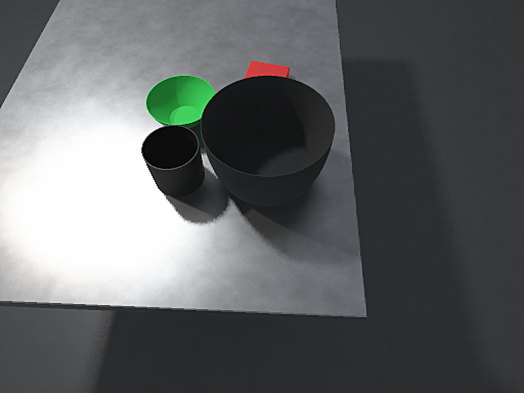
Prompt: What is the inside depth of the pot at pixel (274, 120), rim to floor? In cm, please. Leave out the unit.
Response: 13.6

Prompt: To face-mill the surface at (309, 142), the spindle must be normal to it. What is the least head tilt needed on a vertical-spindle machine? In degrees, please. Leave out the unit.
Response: 70

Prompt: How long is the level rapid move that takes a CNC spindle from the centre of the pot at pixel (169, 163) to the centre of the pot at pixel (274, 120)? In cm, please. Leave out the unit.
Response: 18.0

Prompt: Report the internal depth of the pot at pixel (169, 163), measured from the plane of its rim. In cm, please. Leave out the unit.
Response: 8.5

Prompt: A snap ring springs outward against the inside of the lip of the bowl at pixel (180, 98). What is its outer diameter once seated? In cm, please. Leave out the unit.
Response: 14.4

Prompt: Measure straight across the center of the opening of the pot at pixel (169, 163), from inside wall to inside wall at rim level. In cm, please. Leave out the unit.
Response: 10.1

